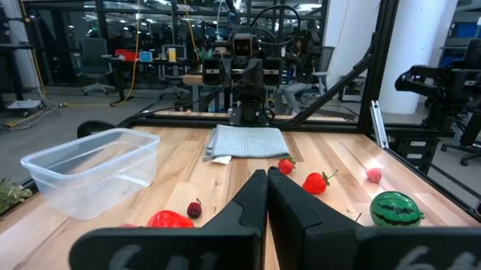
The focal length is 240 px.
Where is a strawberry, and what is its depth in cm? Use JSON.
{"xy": [316, 183], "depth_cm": 43.2}
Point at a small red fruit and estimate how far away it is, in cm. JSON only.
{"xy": [194, 209], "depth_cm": 37.2}
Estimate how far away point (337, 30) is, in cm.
440.2
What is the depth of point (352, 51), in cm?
444.2
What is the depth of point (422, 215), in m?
0.328
